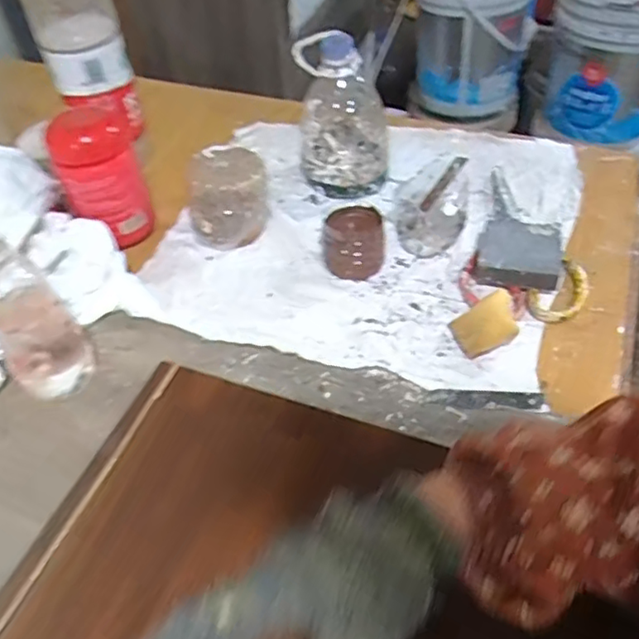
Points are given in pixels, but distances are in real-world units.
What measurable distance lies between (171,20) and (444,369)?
50.83 inches

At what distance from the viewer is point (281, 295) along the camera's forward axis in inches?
25.12

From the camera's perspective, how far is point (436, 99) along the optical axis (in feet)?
6.00

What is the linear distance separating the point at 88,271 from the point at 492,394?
1.327 ft

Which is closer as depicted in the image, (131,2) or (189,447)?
(189,447)

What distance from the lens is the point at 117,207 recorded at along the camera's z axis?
666mm

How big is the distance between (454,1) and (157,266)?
1583 millimetres

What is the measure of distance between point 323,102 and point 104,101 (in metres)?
0.26

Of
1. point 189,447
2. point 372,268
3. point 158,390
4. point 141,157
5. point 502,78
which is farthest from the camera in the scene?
point 502,78

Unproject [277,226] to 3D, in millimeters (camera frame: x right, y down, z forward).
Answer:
(-47, -105, 702)

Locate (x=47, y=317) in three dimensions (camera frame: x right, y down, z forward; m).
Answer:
(-0.215, -0.002, 0.494)

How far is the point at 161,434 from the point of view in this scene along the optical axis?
18.88 inches

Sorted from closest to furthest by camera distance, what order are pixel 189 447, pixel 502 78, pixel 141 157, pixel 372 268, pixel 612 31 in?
pixel 189 447
pixel 372 268
pixel 141 157
pixel 612 31
pixel 502 78

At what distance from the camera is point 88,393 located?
1.818 feet

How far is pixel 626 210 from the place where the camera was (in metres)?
0.69

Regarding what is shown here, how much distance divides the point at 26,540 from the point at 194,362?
0.19 m

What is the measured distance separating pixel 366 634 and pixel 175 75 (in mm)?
1577

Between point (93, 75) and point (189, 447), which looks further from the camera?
point (93, 75)

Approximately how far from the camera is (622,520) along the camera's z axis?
0.31m

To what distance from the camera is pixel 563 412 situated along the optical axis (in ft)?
1.67

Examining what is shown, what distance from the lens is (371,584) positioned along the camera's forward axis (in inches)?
10.98

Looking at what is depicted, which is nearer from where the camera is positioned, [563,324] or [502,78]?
[563,324]

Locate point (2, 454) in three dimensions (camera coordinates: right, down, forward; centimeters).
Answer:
(-26.4, 11.3, 51.9)
